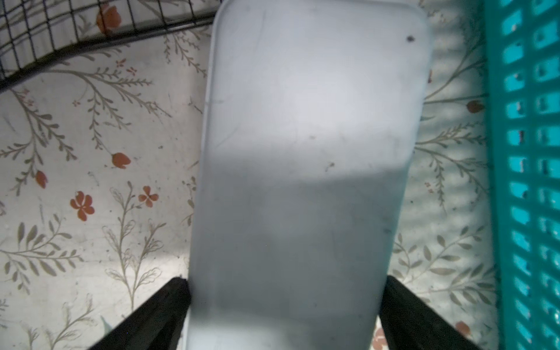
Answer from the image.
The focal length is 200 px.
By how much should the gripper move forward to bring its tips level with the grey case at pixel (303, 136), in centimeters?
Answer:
1.2cm
